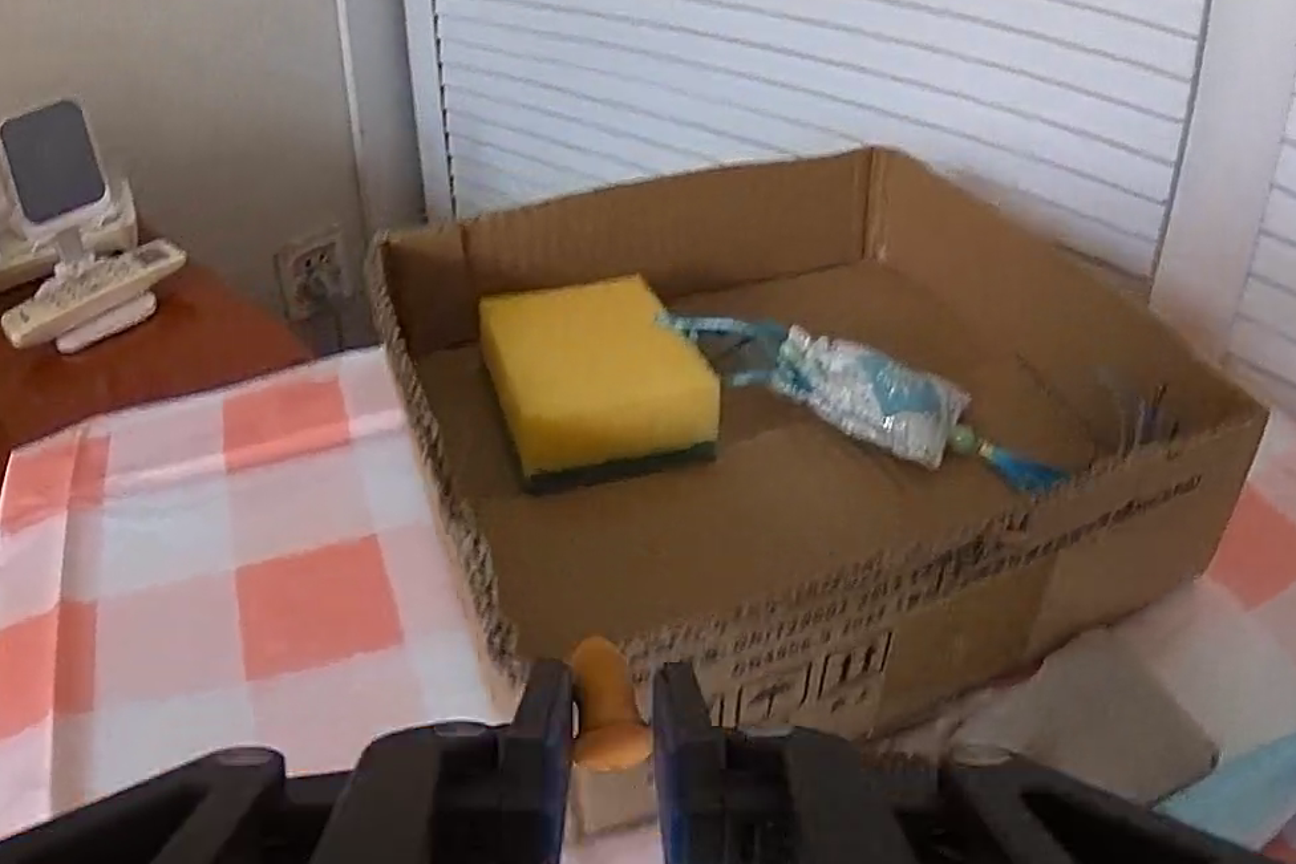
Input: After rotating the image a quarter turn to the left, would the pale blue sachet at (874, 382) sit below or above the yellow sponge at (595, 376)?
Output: Above.
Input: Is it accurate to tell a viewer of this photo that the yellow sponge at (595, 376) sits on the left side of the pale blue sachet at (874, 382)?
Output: Yes.
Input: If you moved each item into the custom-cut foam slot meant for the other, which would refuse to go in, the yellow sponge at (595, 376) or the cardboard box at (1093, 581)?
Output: The cardboard box.
